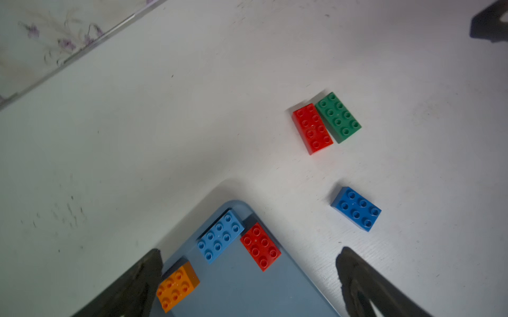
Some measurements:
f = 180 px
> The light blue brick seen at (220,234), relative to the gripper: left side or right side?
Left.
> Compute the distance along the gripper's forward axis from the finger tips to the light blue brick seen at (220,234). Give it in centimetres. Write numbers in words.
Eleven centimetres.
